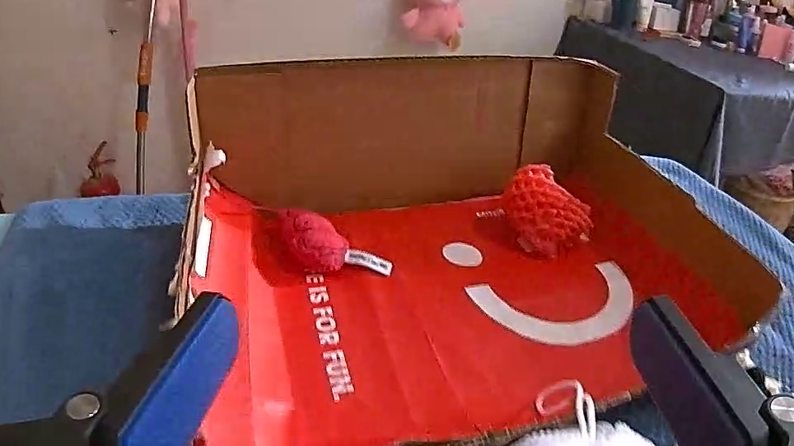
**Question:** To reach the red knitted toy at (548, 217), which vertical direction in the picture must the cardboard box at (328, 136) travel?
**Answer:** down

**Question:** From this view, does the red knitted toy appear narrower than 2 inches? Answer yes or no.
**Answer:** no

**Question:** In the photo, is the red knitted toy further right or further left than the cardboard box at (328, 136)?
**Answer:** right

